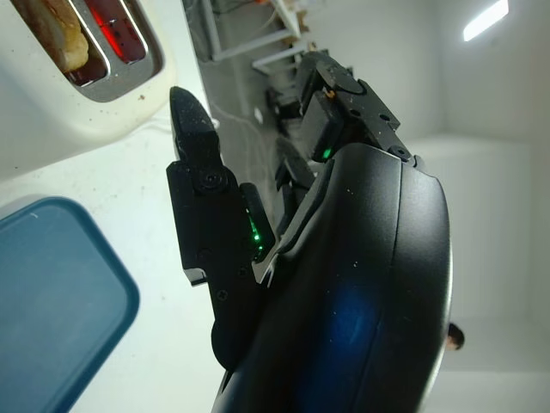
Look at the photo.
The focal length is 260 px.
1. How far off is the blue-green plastic tray from whoever took this picture in cm? Just the number. If it isn't there, say "none".
22.8
